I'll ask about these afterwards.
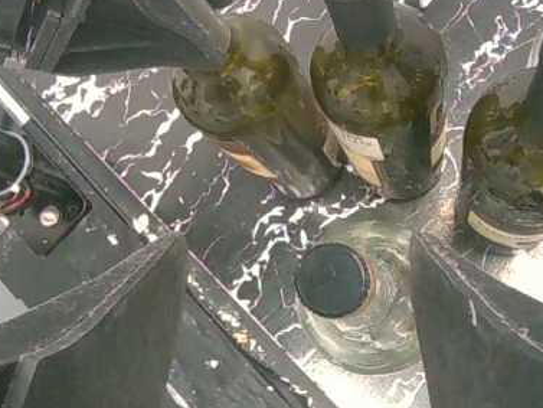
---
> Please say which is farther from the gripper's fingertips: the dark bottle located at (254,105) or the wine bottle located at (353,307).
dark bottle
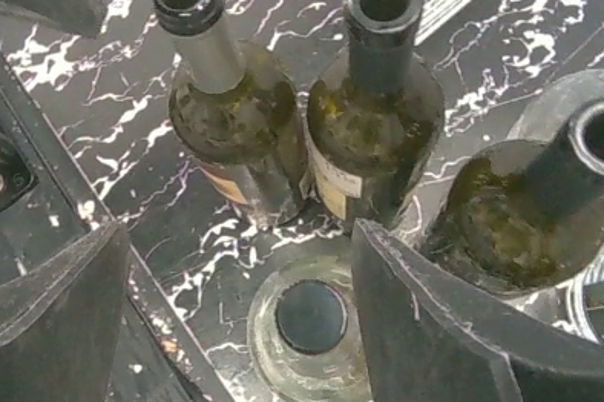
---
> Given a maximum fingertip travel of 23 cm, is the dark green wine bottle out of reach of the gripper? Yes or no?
no
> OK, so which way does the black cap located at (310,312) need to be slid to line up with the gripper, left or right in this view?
left
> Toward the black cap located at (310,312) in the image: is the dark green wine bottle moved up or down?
down
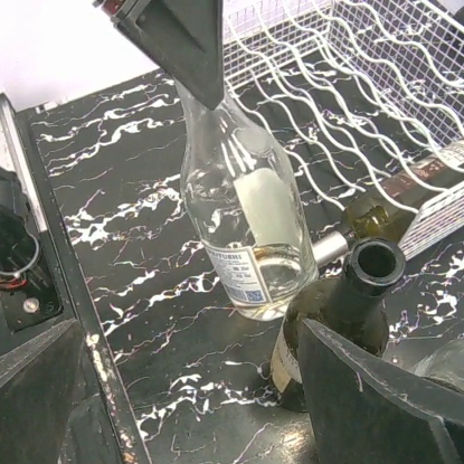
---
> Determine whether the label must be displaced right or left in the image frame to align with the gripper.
left
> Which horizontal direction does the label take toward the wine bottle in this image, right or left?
right
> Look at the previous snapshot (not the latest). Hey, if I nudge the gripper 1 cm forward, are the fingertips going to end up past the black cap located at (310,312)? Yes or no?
no
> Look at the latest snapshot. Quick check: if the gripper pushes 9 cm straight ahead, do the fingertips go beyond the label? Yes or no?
no
